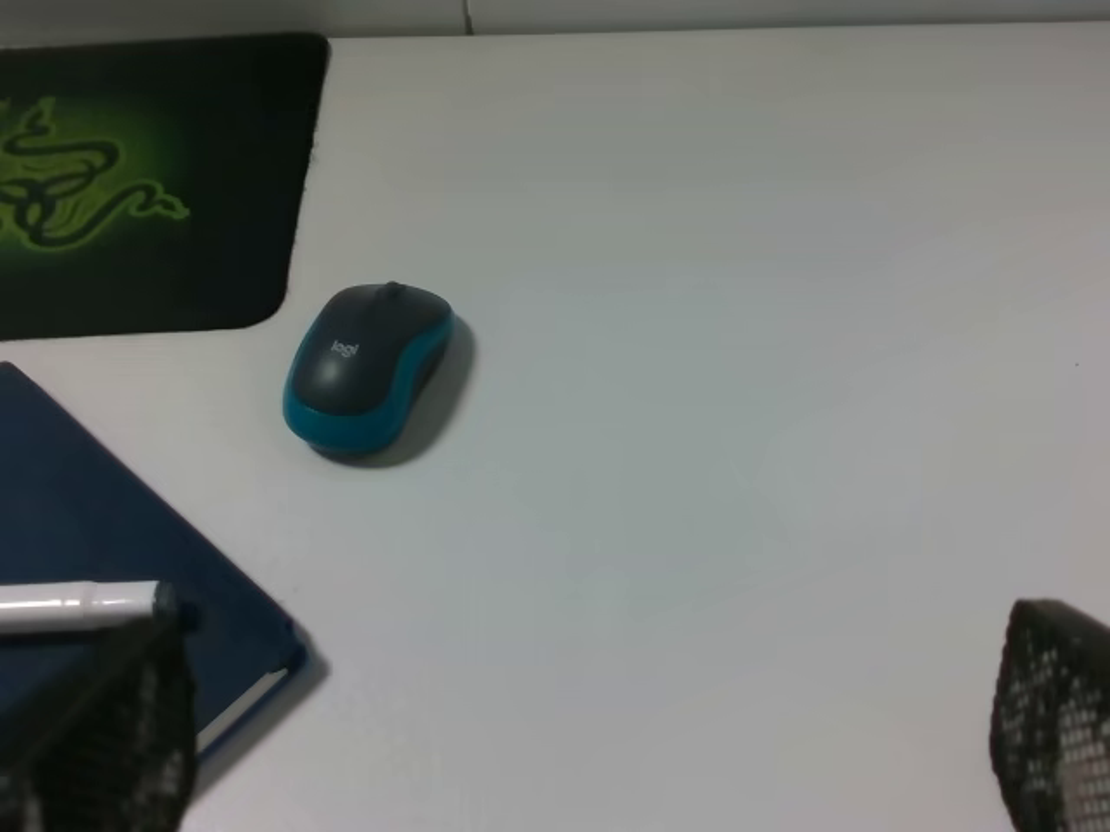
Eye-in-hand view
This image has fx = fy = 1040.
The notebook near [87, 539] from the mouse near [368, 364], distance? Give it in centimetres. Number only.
13.0
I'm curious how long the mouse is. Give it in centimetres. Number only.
8.4
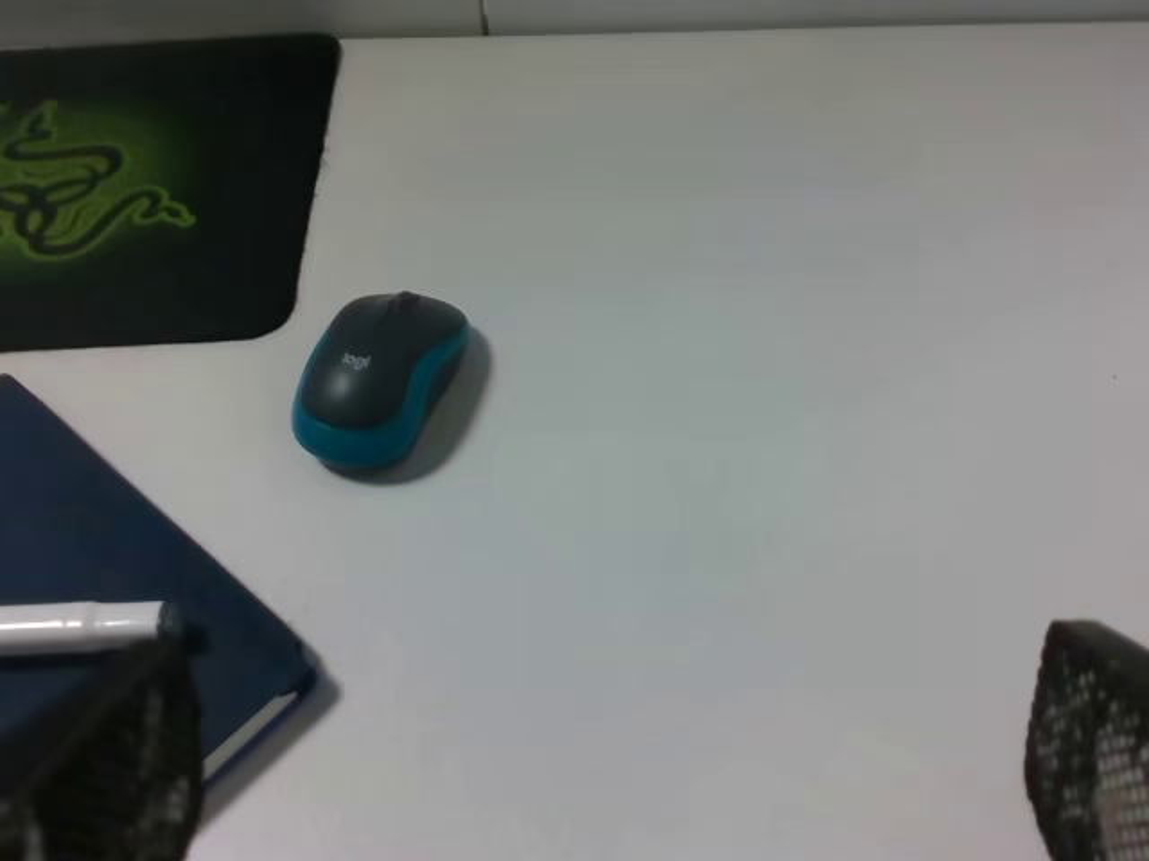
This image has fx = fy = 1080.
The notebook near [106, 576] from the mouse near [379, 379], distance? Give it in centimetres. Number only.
12.7
